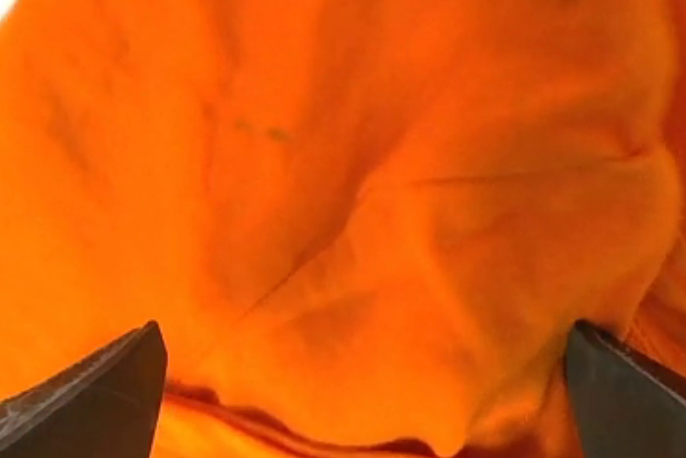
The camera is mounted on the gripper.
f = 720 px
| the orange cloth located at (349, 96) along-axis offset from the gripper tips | 3 centimetres. |
